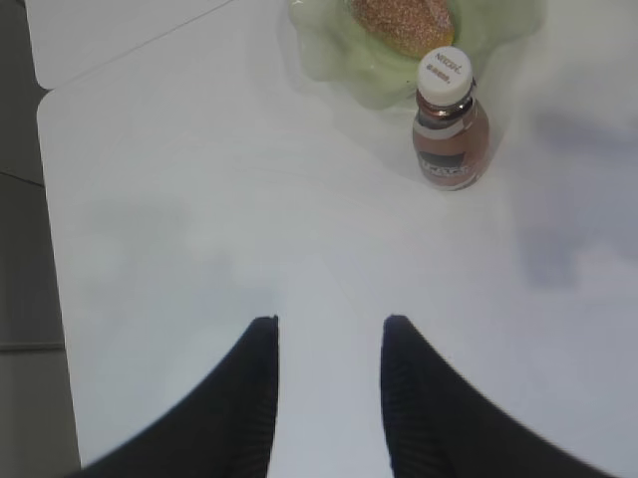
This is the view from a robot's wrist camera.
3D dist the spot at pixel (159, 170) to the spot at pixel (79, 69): 19.3cm
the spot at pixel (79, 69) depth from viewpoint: 61.3cm
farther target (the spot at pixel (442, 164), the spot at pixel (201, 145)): The spot at pixel (201, 145)
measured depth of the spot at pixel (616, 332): 37.6cm
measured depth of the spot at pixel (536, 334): 39.2cm
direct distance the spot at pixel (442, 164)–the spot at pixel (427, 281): 10.9cm
